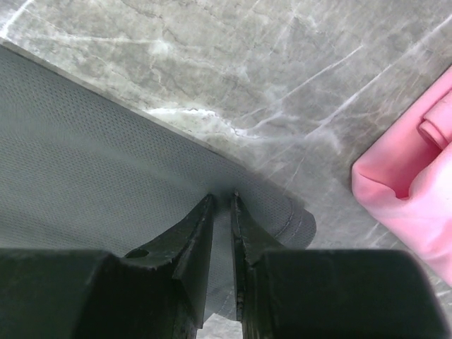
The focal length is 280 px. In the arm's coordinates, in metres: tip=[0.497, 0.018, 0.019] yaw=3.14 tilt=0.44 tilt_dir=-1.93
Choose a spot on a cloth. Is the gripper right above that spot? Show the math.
Cloth: pixel (402, 176)
Going straight down, the gripper lands at: (220, 197)
Gap right in the picture ≈ 0.103 m
Gap up in the picture ≈ 0.008 m
Picture right, in the arm's axes = (cos(yaw), sin(yaw)) = (cos(3.14), sin(3.14)) = (-1.000, 0.002)
Picture up, in the arm's axes = (-sin(yaw), cos(yaw)) = (-0.002, -1.000)
Move = gap right × picture right + gap up × picture up = 0.103 × (-1.000, 0.002) + 0.008 × (-0.002, -1.000) = (-0.103, -0.008) m
Target = tip + move = (0.497, 0.018) + (-0.103, -0.008) = (0.394, 0.010) m
Length of the move = √((-0.103)² + (-0.008)²) = 0.103 m
Lined up (within 0.02 m)? 0.103 ≥ 0.02, so no
